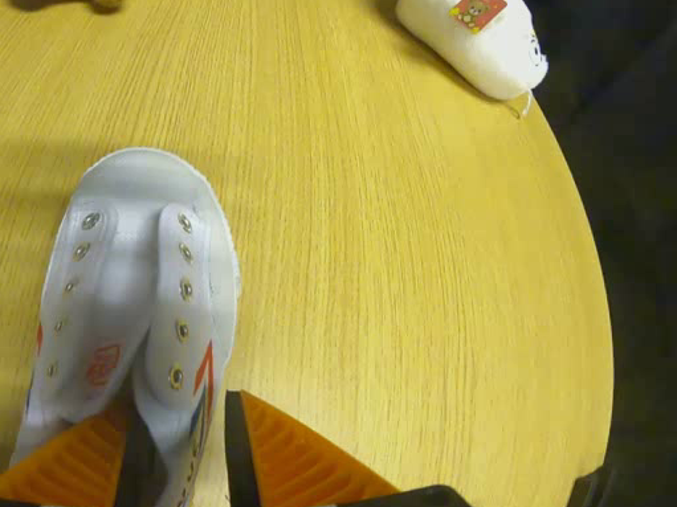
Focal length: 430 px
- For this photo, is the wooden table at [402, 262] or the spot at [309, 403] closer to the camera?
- The spot at [309, 403].
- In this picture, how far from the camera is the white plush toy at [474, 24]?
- 332 mm.
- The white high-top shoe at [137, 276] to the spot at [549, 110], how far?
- 529 mm.
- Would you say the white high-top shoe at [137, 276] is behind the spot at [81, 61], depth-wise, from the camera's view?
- Nope.
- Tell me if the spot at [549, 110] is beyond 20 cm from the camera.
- Yep.
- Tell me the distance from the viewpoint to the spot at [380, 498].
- 82 mm.
